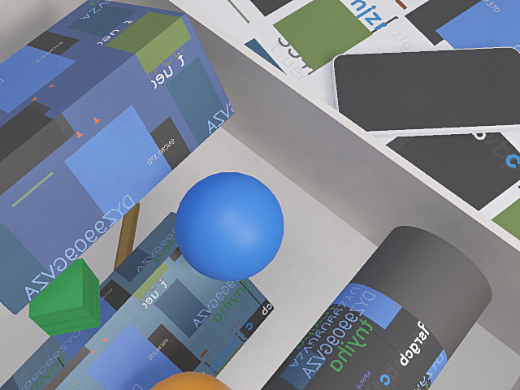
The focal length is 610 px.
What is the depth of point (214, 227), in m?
0.289
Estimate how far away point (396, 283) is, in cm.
28.2
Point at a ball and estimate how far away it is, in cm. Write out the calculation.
Pixel: (229, 226)
Edges: (175, 226), (283, 226)
Apparent size = 283 - 175 = 108 px
Physical size ~ 5.4 cm
Distance from the camera = focal length * physical size / apparent size = 610 * 5.4 / 108 = 30.5 cm
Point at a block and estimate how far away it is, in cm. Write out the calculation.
Pixel: (68, 301)
Edges: (45, 332), (99, 282)
Apparent size = sqrt((99 - 45)**2 + (332 - 282)**2) = 74 px
Physical size ~ 3.6 cm
Distance from the camera = focal length * physical size / apparent size = 610 * 3.6 / 74 = 29.7 cm
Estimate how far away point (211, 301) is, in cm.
35.0
